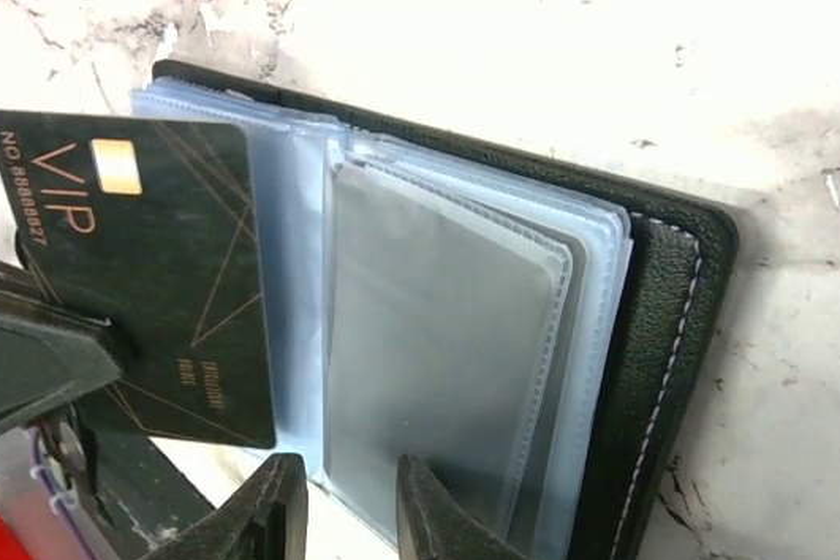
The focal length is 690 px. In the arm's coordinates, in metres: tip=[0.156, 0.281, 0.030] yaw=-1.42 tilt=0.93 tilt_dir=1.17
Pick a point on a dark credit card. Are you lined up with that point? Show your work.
Dark credit card: at (130, 192)
Going straight down, the gripper lands at: (382, 453)
Error right in the picture: about -0.039 m
Error up in the picture: about 0.057 m
Picture right, in the arm's axes = (cos(yaw), sin(yaw)) = (cos(-1.42), sin(-1.42)) = (0.150, -0.989)
Picture up, in the arm's axes = (-sin(yaw), cos(yaw)) = (0.989, 0.150)
Move = error right * picture right + error up * picture up = -0.039 * (0.150, -0.989) + 0.057 * (0.989, 0.150) = (0.051, 0.047) m
Goal = tip + move = (0.156, 0.281) + (0.051, 0.047) = (0.207, 0.328) m
Length of the move = sqrt(0.051^2 + 0.047^2) = 0.069 m
Lined up (within 0.02 m)? 0.069 >= 0.02, so no
